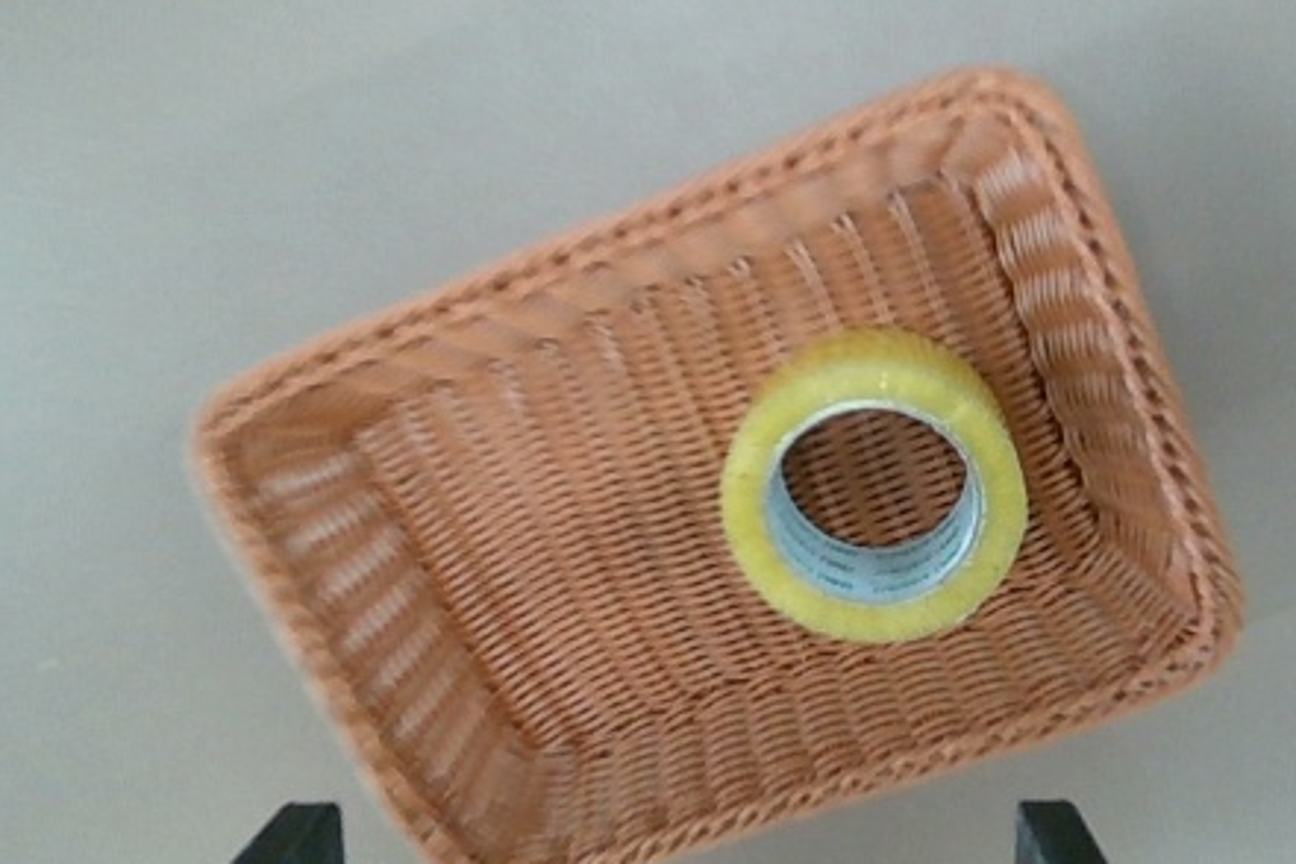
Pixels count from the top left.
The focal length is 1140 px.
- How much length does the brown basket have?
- 0.338 m.
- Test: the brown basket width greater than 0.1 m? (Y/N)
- Y.
